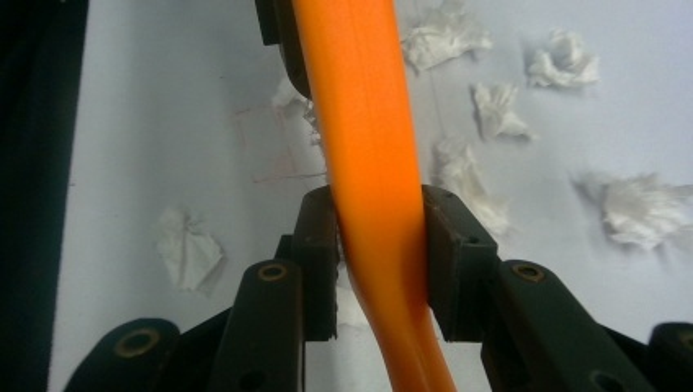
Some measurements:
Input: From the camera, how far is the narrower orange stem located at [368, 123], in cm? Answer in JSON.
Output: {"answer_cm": 8.3}
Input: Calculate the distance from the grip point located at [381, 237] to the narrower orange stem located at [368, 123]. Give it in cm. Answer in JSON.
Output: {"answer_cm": 2.8}
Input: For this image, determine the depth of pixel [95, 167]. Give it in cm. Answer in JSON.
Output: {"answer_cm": 18.1}
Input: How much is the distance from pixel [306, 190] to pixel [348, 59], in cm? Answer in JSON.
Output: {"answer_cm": 11.5}
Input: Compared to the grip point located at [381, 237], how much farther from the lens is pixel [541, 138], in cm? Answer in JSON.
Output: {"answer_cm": 12.4}
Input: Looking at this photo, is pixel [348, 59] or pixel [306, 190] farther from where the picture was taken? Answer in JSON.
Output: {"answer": "pixel [306, 190]"}
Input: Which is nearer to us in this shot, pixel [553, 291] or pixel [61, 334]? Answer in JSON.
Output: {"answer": "pixel [553, 291]"}
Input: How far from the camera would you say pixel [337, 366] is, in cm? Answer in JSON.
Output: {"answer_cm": 16.6}
